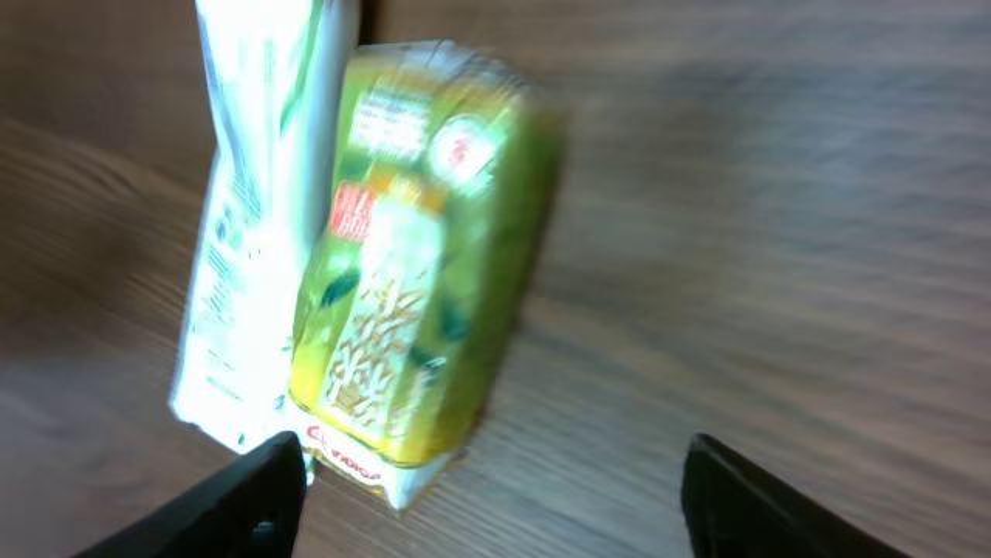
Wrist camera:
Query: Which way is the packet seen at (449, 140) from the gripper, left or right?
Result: Left, as far as I can tell.
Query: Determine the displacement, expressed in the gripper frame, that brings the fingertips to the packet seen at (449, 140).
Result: The gripper should go 0.011 m left, 0.049 m up and 0.061 m forward.
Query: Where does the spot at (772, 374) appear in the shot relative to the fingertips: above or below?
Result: In the shot, the spot at (772, 374) is above the fingertips.
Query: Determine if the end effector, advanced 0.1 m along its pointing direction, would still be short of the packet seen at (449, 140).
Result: no
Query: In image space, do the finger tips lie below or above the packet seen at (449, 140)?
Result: In the frame, the finger tips are below the packet seen at (449, 140).
